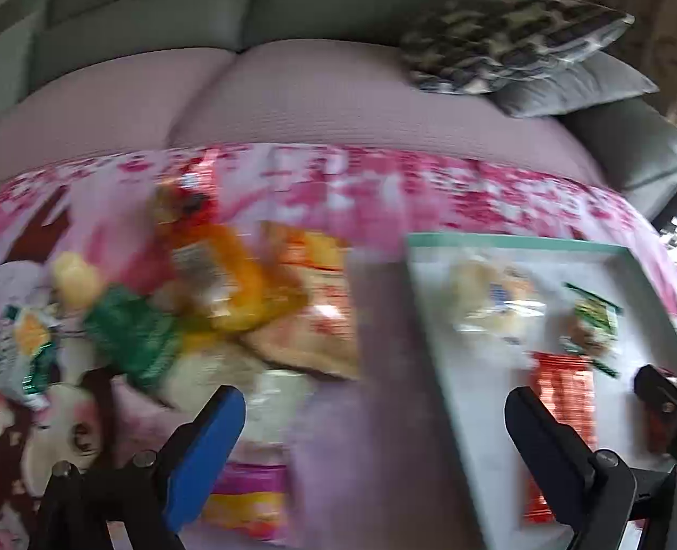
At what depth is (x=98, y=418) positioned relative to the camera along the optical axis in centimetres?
15.3

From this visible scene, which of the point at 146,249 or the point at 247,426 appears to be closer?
the point at 247,426

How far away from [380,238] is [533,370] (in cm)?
15.4

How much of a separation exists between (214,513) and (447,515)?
0.124 meters

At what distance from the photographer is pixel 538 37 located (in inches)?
13.92

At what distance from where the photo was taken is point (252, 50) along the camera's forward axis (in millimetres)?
651

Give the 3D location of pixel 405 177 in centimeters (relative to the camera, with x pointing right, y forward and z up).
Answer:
(6.7, 32.3, 9.9)

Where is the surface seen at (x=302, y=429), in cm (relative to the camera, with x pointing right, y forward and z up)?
(-2.2, 16.9, -8.5)

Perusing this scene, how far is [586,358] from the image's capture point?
0.193m

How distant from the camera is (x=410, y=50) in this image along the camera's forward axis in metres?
0.513

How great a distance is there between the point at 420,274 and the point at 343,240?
65 millimetres

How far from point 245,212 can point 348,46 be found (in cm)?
59.6

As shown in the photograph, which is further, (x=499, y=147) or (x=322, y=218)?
(x=499, y=147)

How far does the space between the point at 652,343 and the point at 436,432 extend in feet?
0.893

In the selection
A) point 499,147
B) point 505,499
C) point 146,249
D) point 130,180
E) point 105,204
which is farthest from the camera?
point 499,147

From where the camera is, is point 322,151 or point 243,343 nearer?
point 243,343

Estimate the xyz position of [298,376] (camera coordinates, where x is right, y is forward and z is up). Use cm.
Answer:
(-2.3, 18.1, -5.7)

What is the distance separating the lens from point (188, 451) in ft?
0.241

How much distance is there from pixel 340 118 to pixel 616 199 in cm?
45.5

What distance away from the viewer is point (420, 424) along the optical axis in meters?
0.176

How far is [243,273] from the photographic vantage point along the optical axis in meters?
0.166

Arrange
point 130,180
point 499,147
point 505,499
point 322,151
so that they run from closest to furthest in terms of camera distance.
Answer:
point 505,499
point 130,180
point 322,151
point 499,147

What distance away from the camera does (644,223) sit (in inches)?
14.75
